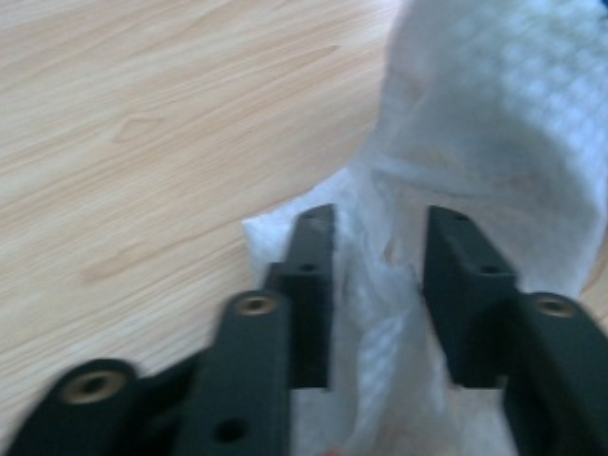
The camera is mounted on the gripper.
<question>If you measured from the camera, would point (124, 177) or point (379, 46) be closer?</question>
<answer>point (124, 177)</answer>
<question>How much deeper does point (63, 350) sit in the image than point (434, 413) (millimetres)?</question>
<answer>approx. 37 mm</answer>
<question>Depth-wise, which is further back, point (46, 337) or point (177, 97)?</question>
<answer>point (177, 97)</answer>
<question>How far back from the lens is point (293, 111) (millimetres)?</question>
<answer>approx. 181 mm</answer>
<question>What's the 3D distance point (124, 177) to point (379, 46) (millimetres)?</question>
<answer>approx. 136 mm</answer>
